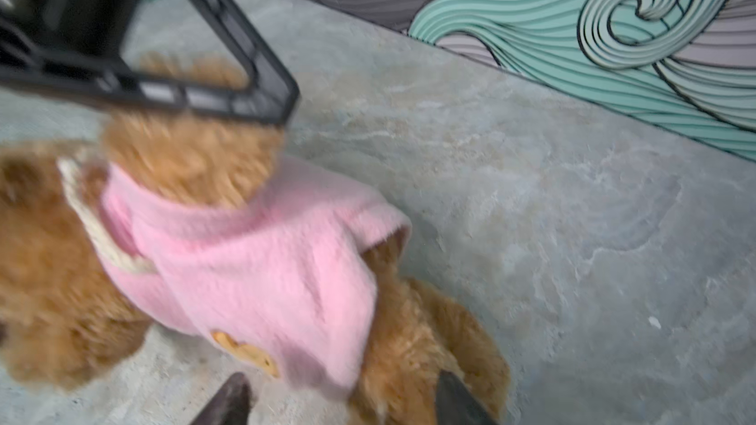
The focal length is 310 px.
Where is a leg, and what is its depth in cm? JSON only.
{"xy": [470, 343], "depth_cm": 16.8}
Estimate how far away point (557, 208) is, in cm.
29.3
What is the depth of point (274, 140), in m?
0.098
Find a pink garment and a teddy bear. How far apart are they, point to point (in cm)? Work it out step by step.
Pink garment: pixel (265, 275), depth ~ 10.8 cm
Teddy bear: pixel (67, 241), depth ~ 12.7 cm
Gap in the image plane ~ 8.8 cm
Depth gap = 12.7 - 10.8 = 1.9 cm
Straight-line distance = sqrt(gap in the image plane**2 + depth gap**2) = sqrt(8.8**2 + 1.9**2) = 9.0 cm
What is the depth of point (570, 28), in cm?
39.4
